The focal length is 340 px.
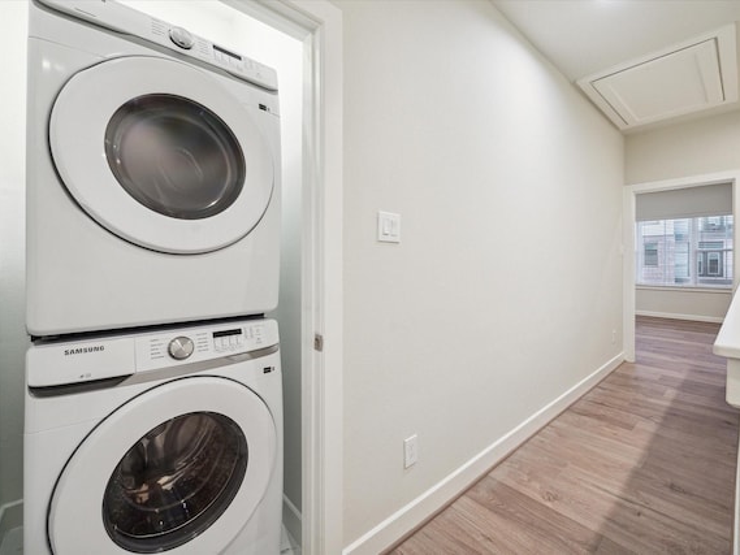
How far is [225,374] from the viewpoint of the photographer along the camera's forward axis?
0.97 m

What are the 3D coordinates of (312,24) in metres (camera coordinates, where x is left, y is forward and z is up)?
(0.18, 1.06, 0.80)

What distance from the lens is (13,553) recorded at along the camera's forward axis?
117 cm

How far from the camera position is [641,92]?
8.72 ft

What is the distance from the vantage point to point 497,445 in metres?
1.82

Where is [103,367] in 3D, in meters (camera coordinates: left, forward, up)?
(0.63, 0.80, -0.21)

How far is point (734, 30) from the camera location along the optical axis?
196 cm

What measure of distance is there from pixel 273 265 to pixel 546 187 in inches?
77.7

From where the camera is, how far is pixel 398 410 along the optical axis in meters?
1.34

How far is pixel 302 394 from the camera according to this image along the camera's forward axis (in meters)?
1.15

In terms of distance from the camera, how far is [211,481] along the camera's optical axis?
1.02m

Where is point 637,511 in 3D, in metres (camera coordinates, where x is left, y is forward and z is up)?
(-1.18, 1.47, -1.03)

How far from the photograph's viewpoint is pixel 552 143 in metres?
2.29

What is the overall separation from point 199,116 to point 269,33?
2.51 ft

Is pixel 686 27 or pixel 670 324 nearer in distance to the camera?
pixel 686 27

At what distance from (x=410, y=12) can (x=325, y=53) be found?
20.5 inches

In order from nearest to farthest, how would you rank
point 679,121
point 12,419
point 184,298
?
point 184,298 < point 12,419 < point 679,121

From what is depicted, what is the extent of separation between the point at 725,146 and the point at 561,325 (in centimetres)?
256

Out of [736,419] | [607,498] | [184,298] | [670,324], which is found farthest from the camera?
[670,324]

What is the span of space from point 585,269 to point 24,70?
354 centimetres

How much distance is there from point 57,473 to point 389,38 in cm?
162

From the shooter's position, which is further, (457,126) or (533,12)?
(533,12)

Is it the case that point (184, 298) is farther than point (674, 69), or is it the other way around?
point (674, 69)
